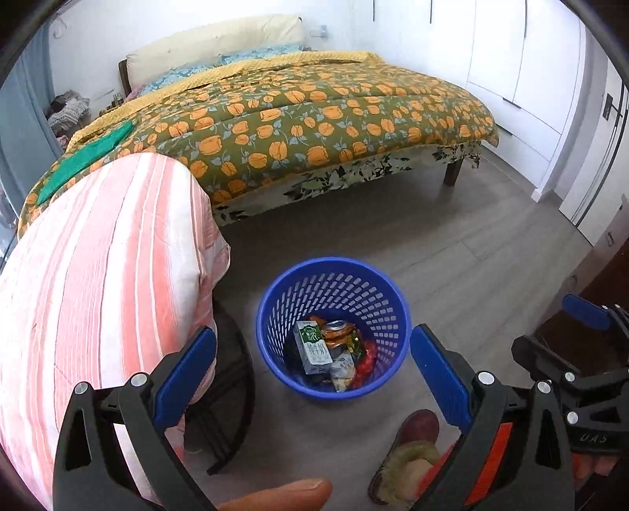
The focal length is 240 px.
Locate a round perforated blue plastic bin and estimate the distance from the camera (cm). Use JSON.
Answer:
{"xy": [332, 326], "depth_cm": 55.4}

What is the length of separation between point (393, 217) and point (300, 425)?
2.533 feet

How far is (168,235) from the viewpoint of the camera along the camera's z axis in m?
0.201

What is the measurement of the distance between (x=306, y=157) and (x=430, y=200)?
0.709 meters

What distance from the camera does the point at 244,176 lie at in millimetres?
478

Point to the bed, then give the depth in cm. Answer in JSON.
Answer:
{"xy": [298, 114], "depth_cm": 48.5}

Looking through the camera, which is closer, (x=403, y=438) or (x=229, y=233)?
(x=403, y=438)

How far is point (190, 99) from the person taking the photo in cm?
59.8

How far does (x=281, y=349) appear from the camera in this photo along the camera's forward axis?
50.2cm

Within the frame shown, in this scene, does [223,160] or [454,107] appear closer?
[223,160]

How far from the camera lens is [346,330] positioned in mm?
548

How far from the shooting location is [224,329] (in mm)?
620

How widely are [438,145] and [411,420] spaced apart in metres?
0.796

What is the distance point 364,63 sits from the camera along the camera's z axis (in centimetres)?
91.4

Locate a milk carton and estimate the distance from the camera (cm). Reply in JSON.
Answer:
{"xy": [312, 348], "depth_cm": 47.0}

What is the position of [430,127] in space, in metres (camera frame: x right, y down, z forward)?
(0.345, -0.403, 0.565)

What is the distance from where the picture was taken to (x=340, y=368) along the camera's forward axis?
19.16 inches

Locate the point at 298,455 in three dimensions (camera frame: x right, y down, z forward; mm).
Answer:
(-35, 452, 437)

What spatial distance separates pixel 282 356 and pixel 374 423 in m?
0.284

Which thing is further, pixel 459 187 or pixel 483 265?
pixel 459 187
